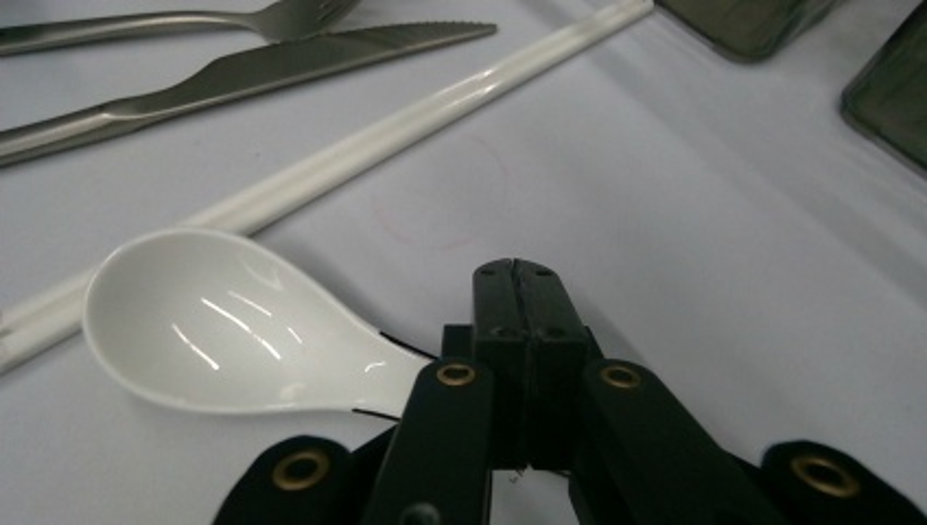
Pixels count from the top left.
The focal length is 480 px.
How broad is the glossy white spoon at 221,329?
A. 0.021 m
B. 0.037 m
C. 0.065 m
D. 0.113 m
B.

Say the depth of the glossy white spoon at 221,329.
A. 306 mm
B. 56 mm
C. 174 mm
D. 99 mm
D.

